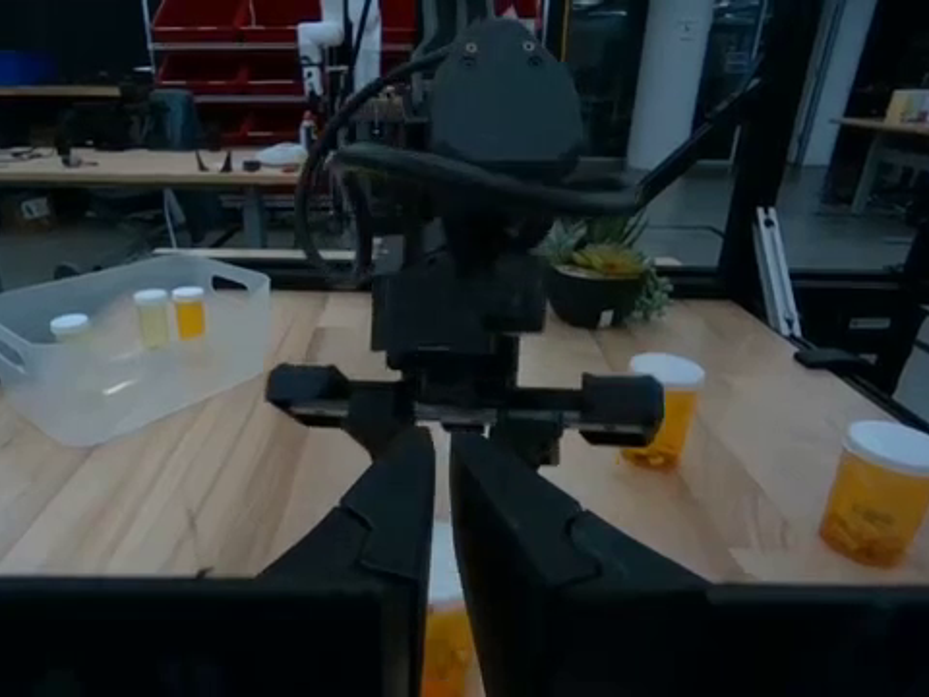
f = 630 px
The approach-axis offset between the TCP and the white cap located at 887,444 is 193 millimeters.
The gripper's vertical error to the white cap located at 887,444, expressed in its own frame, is 100 millimeters down.
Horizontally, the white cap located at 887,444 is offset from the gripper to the right.
